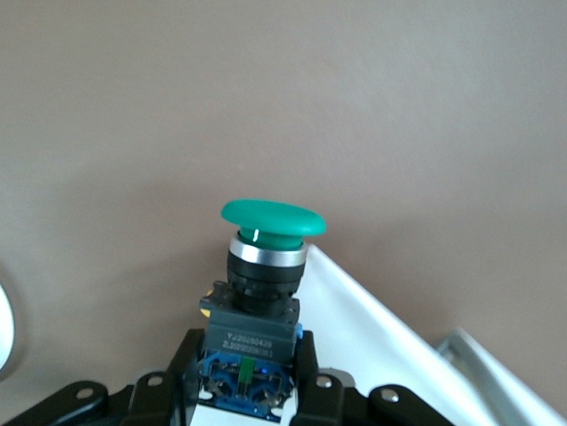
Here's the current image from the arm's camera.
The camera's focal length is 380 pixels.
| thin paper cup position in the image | Thin paper cup not visible |
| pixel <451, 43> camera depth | 0.28 metres |
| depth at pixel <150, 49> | 0.31 metres |
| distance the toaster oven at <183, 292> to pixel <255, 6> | No toaster oven in view |
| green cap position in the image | <272, 220> |
